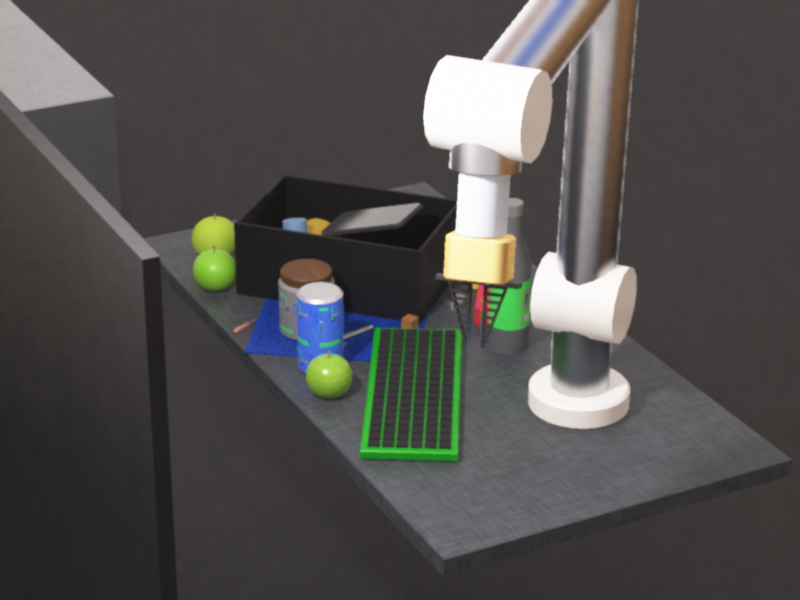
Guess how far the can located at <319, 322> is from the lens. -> 2.92 metres from the camera.
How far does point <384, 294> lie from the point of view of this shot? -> 3.11 metres.
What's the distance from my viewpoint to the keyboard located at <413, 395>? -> It's 2.89 metres away.
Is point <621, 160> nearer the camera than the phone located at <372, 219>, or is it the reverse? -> Going with point <621, 160>.
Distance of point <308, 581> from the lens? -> Depth: 3.66 metres.
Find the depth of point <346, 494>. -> The camera is 3.92 metres from point <346, 494>.
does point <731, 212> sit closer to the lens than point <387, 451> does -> No
